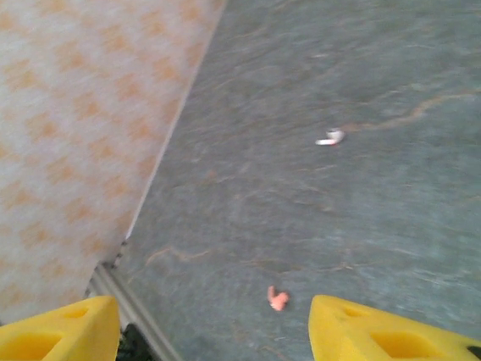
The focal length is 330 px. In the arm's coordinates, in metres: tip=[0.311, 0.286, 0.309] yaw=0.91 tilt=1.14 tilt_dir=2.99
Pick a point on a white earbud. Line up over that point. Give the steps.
White earbud: at (329, 138)
Spot straight below the gripper: (465, 336)
Gap right in the picture ≈ -0.076 m
Gap up in the picture ≈ 0.228 m
Picture right, in the arm's axes = (cos(yaw), sin(yaw)) = (cos(0.91), sin(0.91)) = (0.614, 0.790)
Picture up, in the arm's axes = (-sin(yaw), cos(yaw)) = (-0.790, 0.614)
Move = gap right · picture right + gap up · picture up = -0.076 · (0.614, 0.790) + 0.228 · (-0.790, 0.614) = (-0.227, 0.080) m
Target = tip + move = (0.311, 0.286) + (-0.227, 0.080) = (0.084, 0.366) m
Distance to move = √((-0.227)² + 0.080²) = 0.241 m
Lined up before moving (within 0.02 m)? 0.241 ≥ 0.02, so no
